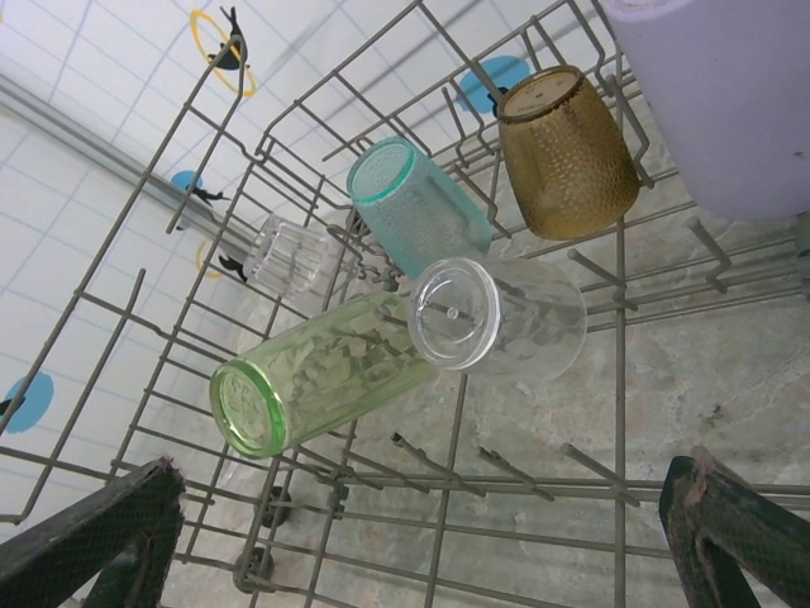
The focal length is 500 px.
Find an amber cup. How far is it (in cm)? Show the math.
Position in the image: (563, 152)
Opposite edges: (534, 75), (595, 233)
Size in pixels = sqrt((595 - 534)^2 + (233 - 75)^2) = 169 px
Actual size ≈ 10.0 cm
Distance from the camera = focal length * actual size / size in pixels = 500 * 10.0 / 169 = 29.6 cm
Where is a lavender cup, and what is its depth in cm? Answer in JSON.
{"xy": [722, 89], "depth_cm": 19.9}
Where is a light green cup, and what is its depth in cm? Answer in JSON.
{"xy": [317, 380], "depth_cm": 29.4}
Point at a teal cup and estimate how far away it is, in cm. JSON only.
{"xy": [411, 203], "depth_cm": 33.0}
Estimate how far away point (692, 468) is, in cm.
8.5
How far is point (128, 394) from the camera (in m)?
0.755
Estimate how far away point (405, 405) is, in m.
0.417
